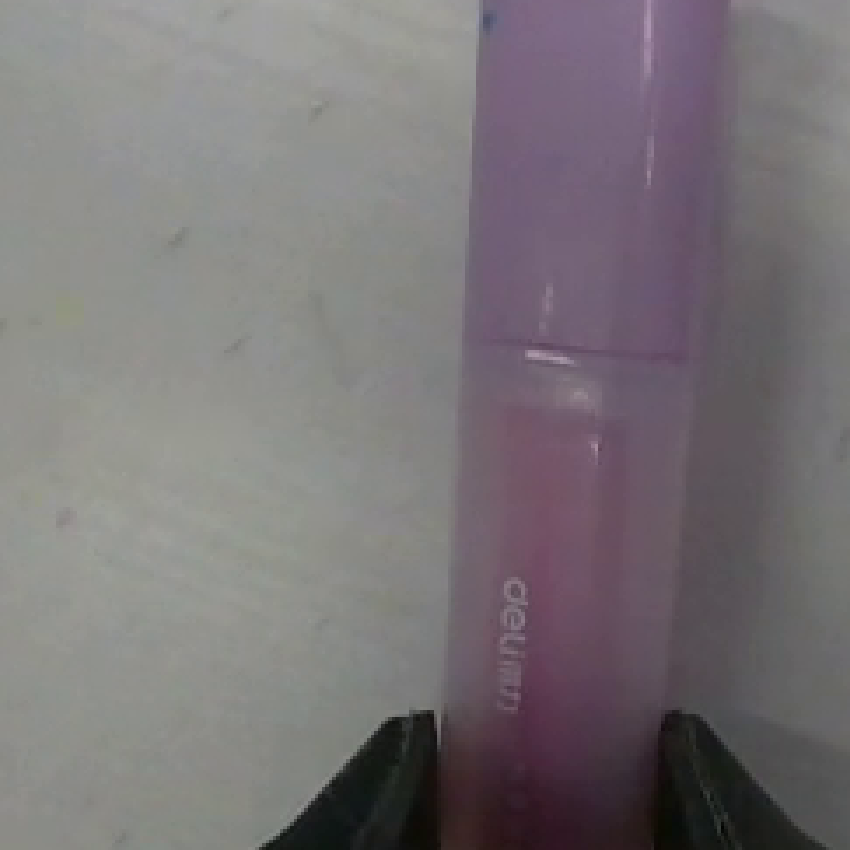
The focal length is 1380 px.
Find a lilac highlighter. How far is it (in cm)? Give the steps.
Position in the image: (596, 148)
Edges: (458, 487), (679, 499)
Size in pixels = √((679 - 458)² + (499 - 487)²) = 221 px
Actual size ≈ 2.1 cm
Depth = focal length · actual size / size in pixels = 1380 · 2.1 / 221 = 13.1 cm
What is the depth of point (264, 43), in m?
0.15
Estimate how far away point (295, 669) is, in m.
0.16
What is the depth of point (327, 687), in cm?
16.4
